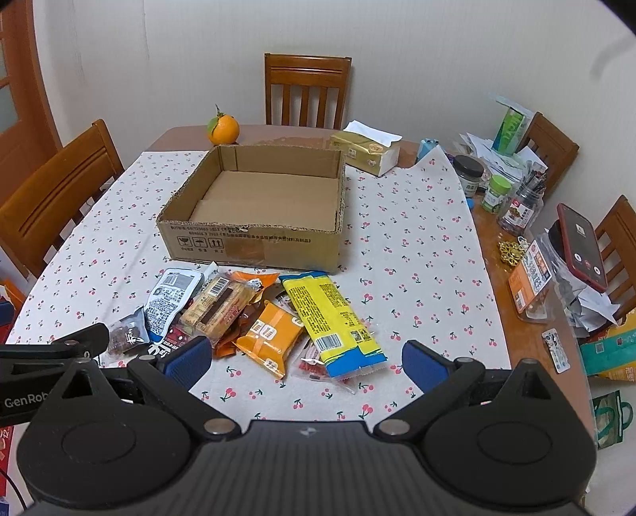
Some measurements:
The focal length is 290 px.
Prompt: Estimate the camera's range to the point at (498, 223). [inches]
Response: about 20.7 in

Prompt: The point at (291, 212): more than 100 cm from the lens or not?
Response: no

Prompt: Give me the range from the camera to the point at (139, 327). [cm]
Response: about 32.0 cm

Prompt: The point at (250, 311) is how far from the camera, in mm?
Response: about 340 mm

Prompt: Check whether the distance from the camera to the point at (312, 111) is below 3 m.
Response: yes

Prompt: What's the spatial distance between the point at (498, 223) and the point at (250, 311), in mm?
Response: about 528 mm

